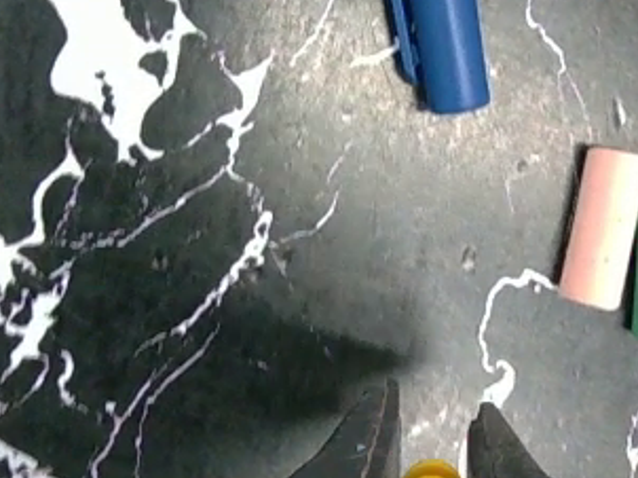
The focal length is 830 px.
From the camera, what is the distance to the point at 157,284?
6.00 inches

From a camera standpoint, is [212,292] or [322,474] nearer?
[322,474]

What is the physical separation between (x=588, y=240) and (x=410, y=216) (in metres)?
0.035

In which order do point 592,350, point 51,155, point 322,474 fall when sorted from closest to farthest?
point 322,474 < point 51,155 < point 592,350

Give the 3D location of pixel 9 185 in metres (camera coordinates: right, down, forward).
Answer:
(-0.050, -0.008, 0.146)

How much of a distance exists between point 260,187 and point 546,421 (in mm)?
77

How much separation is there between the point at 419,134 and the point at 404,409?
5.4 cm

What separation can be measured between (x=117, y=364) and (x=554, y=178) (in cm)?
8.9

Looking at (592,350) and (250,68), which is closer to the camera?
(250,68)

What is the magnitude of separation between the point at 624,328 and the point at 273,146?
8.2 cm

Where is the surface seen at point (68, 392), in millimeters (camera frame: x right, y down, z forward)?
(-44, 28, 154)

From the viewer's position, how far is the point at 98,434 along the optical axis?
0.512 ft

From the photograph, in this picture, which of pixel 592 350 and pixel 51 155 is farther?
pixel 592 350

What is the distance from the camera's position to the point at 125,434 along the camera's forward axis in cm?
15.7

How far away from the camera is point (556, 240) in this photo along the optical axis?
0.163 meters

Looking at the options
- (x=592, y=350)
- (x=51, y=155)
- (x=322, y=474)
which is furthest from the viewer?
(x=592, y=350)

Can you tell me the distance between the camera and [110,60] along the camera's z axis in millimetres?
144

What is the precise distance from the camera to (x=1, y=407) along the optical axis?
15.3cm

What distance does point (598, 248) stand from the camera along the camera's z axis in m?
0.155

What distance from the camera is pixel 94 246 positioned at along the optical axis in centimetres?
15.0

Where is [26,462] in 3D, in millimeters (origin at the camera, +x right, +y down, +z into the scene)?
(-52, 40, 155)

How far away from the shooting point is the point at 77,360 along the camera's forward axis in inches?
6.02

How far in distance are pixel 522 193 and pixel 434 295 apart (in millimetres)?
26
